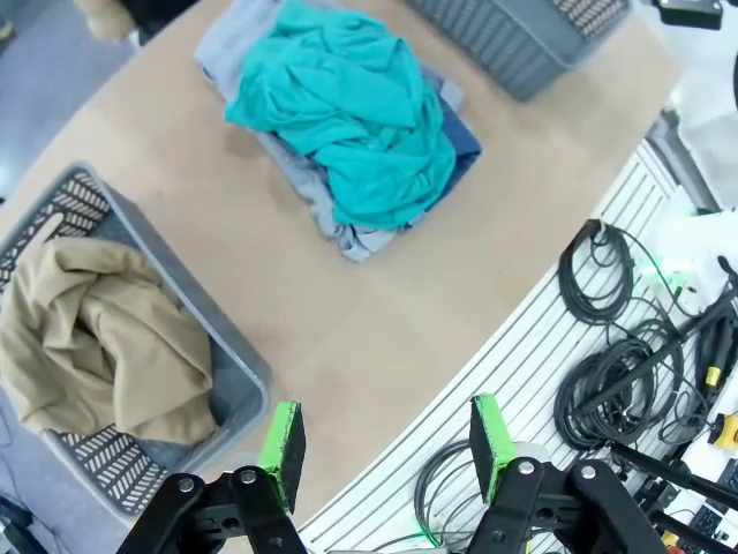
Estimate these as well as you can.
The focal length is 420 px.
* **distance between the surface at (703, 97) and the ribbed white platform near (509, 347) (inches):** 65.3
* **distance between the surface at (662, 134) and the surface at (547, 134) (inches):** 64.6
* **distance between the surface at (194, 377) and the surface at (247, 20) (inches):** 16.2
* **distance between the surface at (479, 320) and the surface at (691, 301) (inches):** 20.9
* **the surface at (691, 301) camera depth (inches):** 26.0
